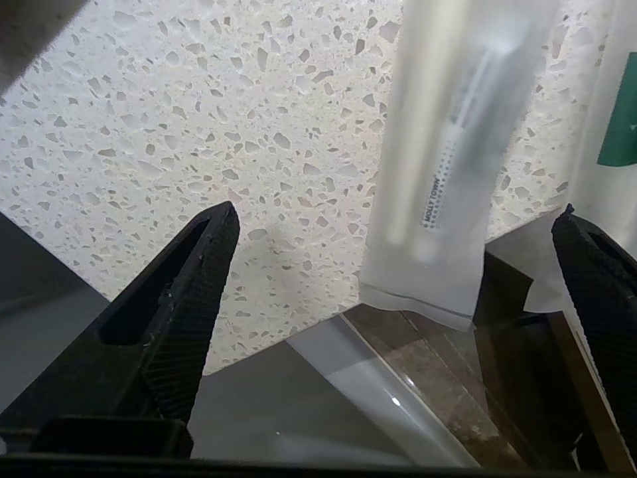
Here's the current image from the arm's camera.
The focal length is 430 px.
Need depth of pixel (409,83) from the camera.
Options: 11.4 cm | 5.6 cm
11.4 cm
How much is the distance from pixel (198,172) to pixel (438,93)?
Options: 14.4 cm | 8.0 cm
8.0 cm
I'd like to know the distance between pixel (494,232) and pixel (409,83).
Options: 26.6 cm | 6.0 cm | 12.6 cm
6.0 cm
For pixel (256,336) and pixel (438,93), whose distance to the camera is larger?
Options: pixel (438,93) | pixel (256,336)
pixel (256,336)
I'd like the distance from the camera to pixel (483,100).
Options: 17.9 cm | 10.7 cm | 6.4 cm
10.7 cm
